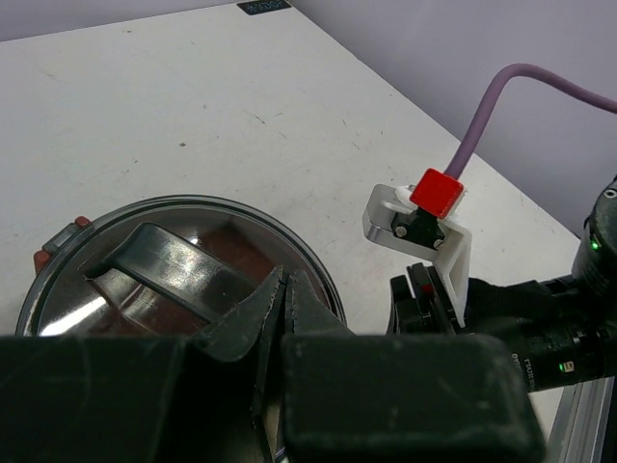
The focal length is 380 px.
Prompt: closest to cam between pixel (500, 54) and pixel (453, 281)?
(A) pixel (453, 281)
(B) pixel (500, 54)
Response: (A) pixel (453, 281)

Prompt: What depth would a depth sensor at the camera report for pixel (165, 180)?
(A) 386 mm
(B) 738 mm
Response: (A) 386 mm

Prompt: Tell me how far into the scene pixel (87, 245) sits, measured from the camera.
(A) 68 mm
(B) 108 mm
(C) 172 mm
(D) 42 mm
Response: (C) 172 mm

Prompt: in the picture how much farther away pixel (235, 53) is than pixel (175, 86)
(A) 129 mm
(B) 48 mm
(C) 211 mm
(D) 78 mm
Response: (D) 78 mm

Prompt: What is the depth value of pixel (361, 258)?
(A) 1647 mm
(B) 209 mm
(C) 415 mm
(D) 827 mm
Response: (C) 415 mm

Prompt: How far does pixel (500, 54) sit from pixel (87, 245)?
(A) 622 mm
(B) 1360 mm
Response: (A) 622 mm

